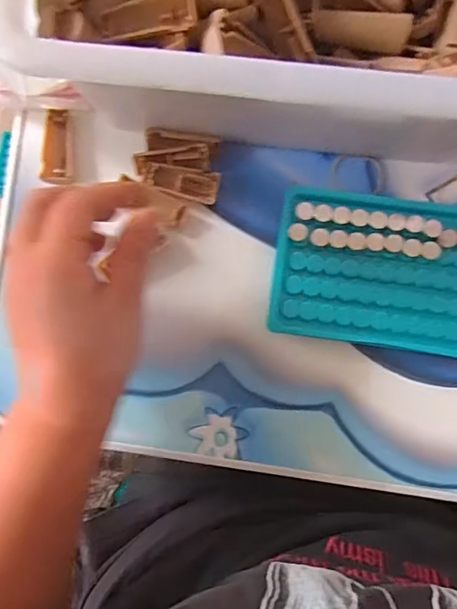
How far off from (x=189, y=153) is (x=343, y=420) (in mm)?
202

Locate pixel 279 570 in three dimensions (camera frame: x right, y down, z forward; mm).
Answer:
(25, 133, 233)

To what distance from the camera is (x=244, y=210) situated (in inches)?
13.46

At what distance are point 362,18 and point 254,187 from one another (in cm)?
11.1

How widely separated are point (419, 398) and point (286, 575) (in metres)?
0.144

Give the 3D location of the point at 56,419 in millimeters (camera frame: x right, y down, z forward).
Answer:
(-84, 57, 232)

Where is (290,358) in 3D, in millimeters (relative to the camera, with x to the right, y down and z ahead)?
(41, 36, 321)

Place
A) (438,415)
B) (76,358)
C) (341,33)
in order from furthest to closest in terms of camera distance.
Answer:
(438,415)
(341,33)
(76,358)

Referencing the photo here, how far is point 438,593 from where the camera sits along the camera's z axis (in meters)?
0.228

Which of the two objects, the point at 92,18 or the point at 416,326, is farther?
the point at 416,326

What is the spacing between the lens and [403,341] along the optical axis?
31.5 cm

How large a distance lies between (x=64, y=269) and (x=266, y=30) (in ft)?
0.554

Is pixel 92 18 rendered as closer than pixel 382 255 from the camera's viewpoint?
Yes

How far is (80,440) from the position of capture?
0.805 ft

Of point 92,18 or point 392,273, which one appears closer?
point 92,18

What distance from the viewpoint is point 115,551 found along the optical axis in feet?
1.237

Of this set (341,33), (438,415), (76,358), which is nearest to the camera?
(76,358)

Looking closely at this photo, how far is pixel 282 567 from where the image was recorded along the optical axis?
0.772ft

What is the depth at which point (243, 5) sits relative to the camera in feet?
0.849

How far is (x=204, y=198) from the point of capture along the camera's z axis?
330 millimetres

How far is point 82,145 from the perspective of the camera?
339mm

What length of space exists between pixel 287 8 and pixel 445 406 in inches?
9.66

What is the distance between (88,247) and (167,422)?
0.442ft
